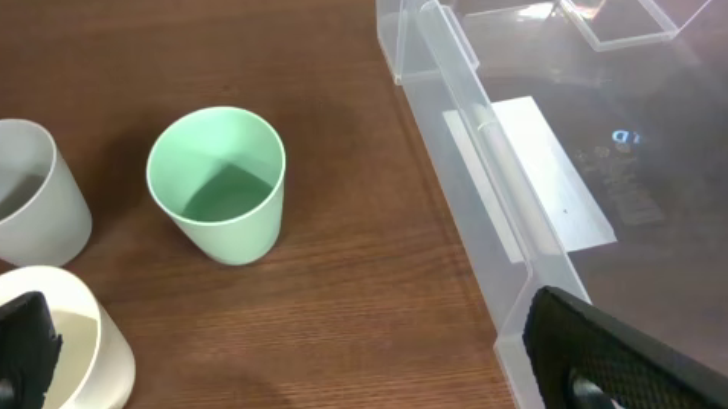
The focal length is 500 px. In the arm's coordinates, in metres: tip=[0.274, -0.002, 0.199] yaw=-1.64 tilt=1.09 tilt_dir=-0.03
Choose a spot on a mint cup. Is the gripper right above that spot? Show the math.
Mint cup: pixel (214, 168)
Spot straight below the gripper: below the picture
Error right in the picture: about -0.067 m
Error up in the picture: about 0.154 m
Picture right, in the arm's axes = (cos(yaw), sin(yaw)) = (cos(-1.64), sin(-1.64)) = (-0.069, -0.998)
Picture up, in the arm's axes = (-sin(yaw), cos(yaw)) = (0.998, -0.069)
Move = error right * picture right + error up * picture up = -0.067 * (-0.069, -0.998) + 0.154 * (0.998, -0.069) = (0.158, 0.056) m
New position = tip + move = (0.274, -0.002) + (0.158, 0.056) = (0.432, 0.054) m
Length of the move = sqrt(0.158^2 + 0.056^2) = 0.168 m
Lined up (within 0.02 m)? 0.168 >= 0.02, so no
